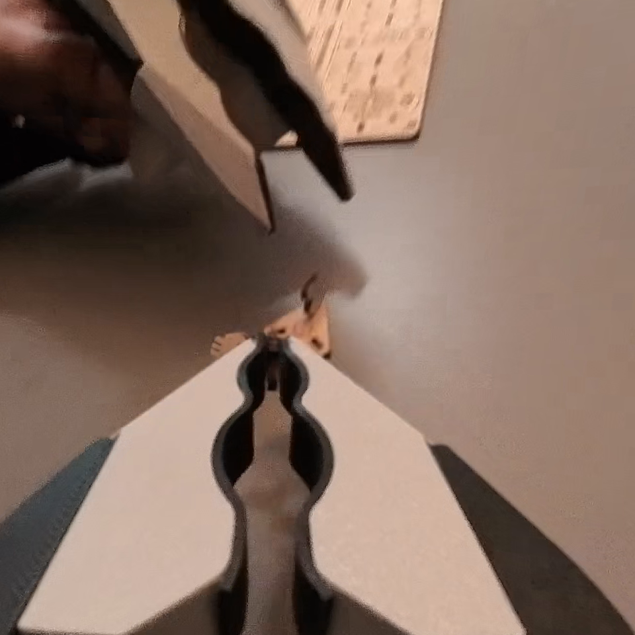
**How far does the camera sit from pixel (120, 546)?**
I'd estimate 2.7 in.

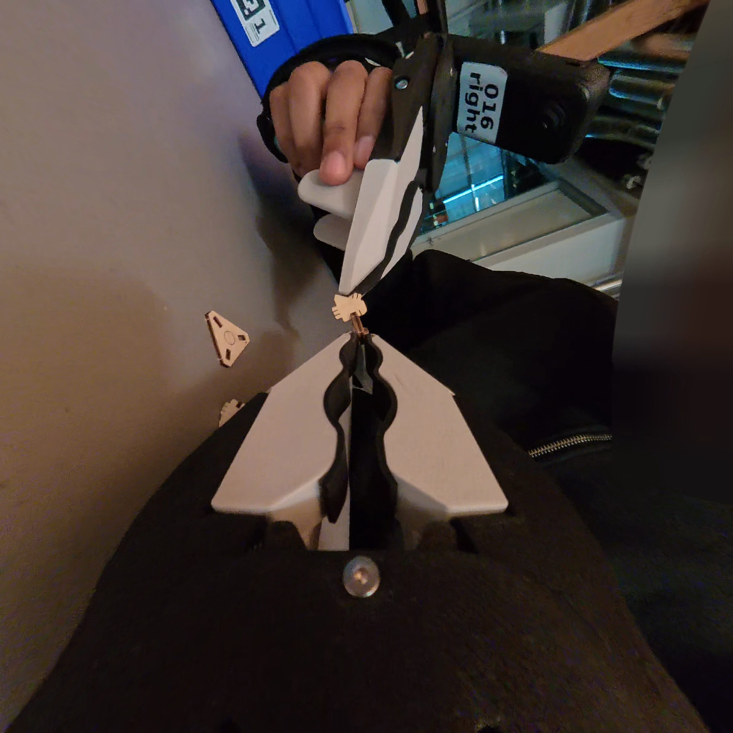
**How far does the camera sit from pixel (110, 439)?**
I'd estimate 4.0 in.

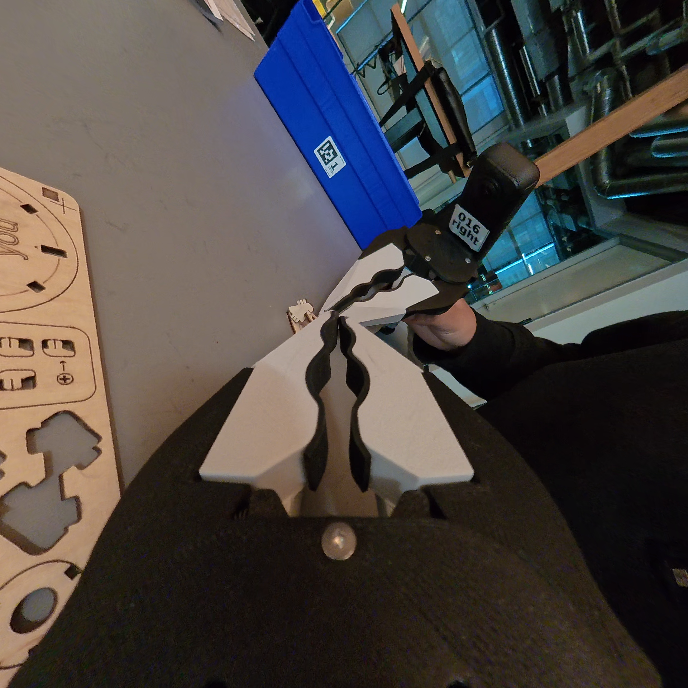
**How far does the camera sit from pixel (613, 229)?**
I'd estimate 128.5 in.

